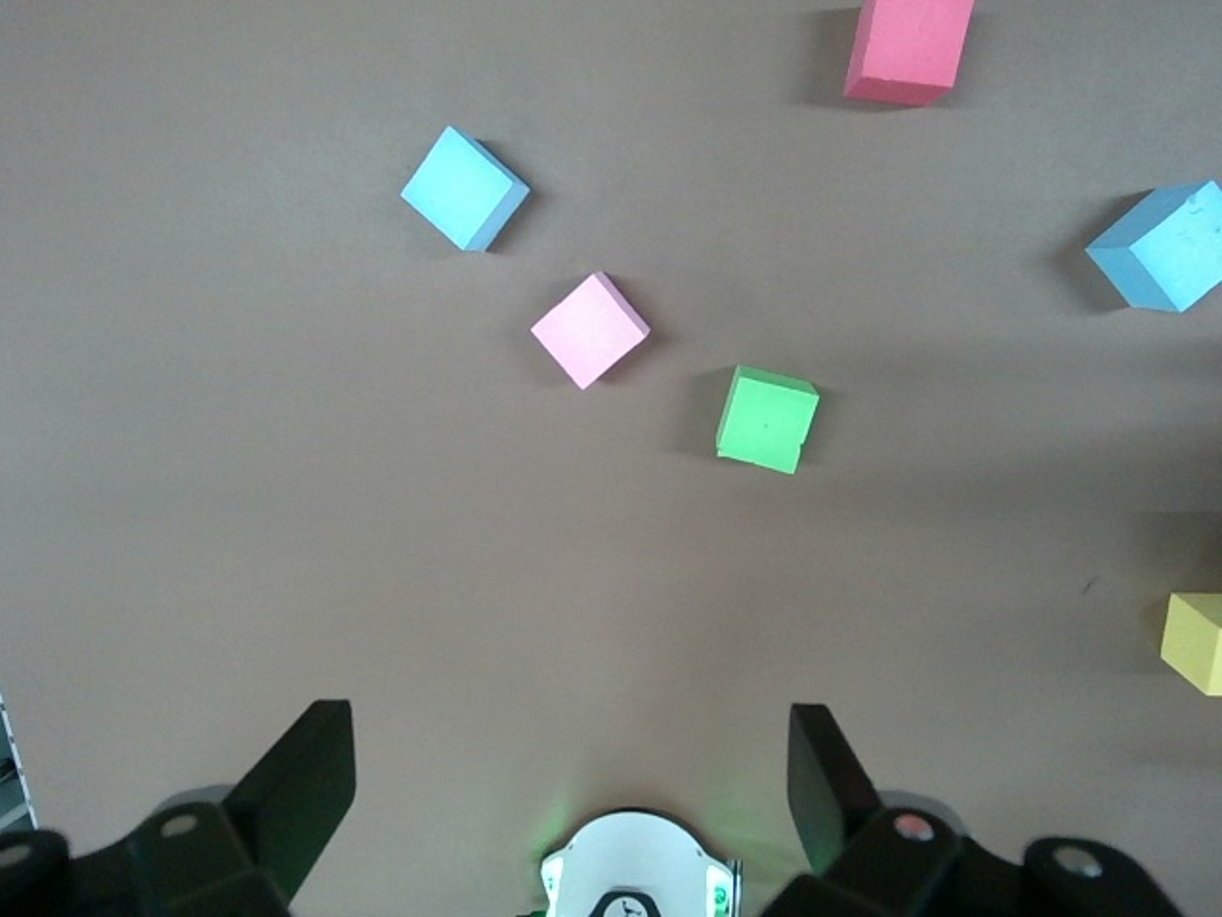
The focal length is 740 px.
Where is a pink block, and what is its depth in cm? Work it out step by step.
Location: (592, 329)
Endpoints: (556, 358), (625, 300)
Size in the image = √((625 − 556)² + (358 − 300)²) = 90 px
True size ≈ 6.5 cm
Distance from the camera = focal length × true size ÷ size in the image = 740 × 6.5 ÷ 90 = 53.4 cm
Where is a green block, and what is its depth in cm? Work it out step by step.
Location: (770, 405)
Endpoints: (755, 463), (779, 375)
Size in the image = √((779 − 755)² + (463 − 375)²) = 91 px
True size ≈ 6.8 cm
Distance from the camera = focal length × true size ÷ size in the image = 740 × 6.8 ÷ 91 = 55.3 cm
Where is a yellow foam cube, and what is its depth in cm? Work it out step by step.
Location: (1194, 612)
Endpoints: (1191, 595), (1191, 682)
Size in the image = 682 − 595 = 87 px
True size ≈ 6.9 cm
Distance from the camera = focal length × true size ÷ size in the image = 740 × 6.9 ÷ 87 = 58.7 cm
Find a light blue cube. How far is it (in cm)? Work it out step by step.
Location: (461, 190)
Endpoints: (437, 226), (491, 154)
Size in the image = √((491 − 437)² + (226 − 154)²) = 90 px
True size ≈ 6.3 cm
Distance from the camera = focal length × true size ÷ size in the image = 740 × 6.3 ÷ 90 = 51.8 cm
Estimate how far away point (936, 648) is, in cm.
64.5
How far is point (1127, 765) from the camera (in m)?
0.66
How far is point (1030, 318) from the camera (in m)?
0.56
